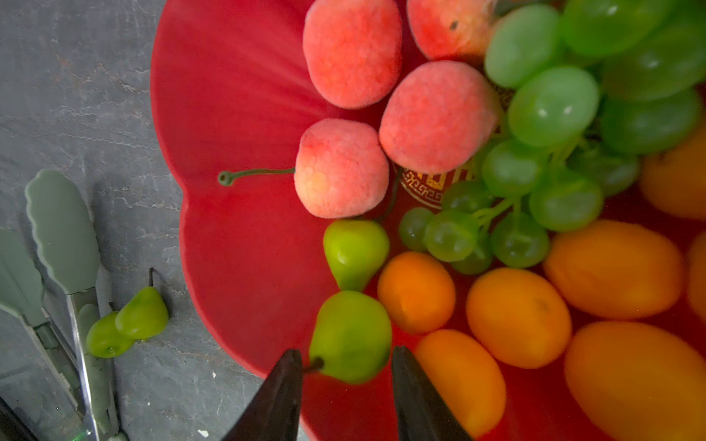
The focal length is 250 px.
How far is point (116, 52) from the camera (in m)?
0.19
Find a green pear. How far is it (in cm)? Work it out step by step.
Location: (355, 252)
Opposite edges: (325, 255), (387, 255)
Size in pixels = 387 - 325 = 62 px
True size ≈ 2.8 cm
Distance from the camera = focal length * true size / size in pixels = 250 * 2.8 / 62 = 11.3 cm
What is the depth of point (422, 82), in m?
0.08
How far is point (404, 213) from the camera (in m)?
0.12
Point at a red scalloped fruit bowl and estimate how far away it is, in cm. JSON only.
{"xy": [229, 114], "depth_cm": 11.7}
